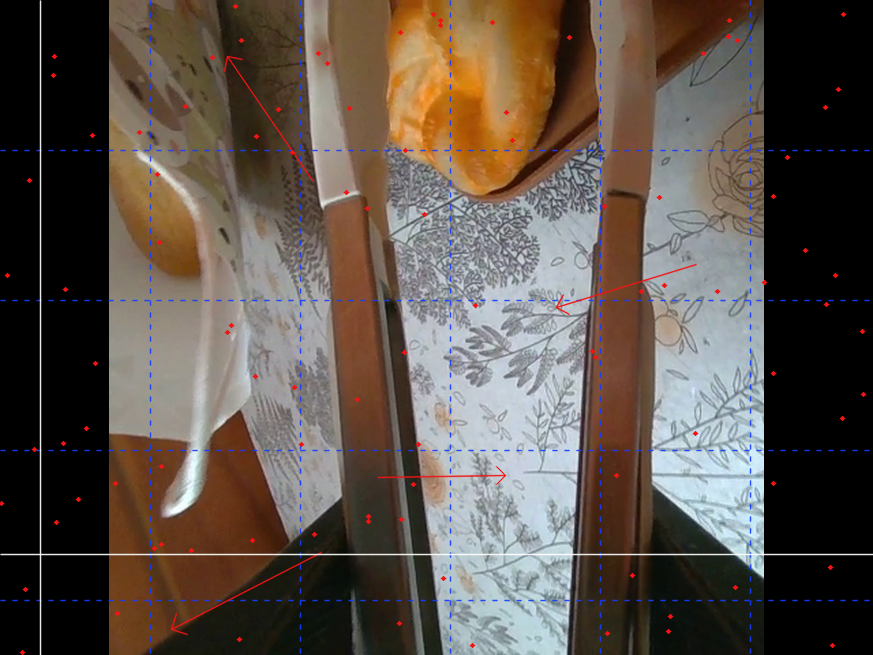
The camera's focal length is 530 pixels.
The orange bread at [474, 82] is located 11.8 cm from the end effector's fingertips.
